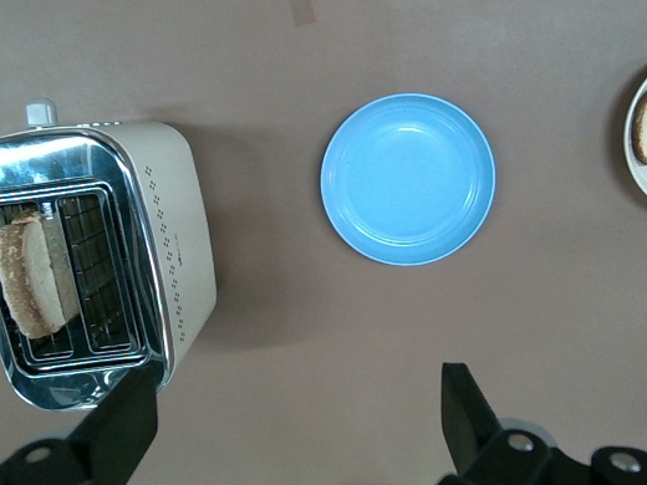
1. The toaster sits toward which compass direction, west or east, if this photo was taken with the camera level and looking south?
East.
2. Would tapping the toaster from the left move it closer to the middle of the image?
Yes.
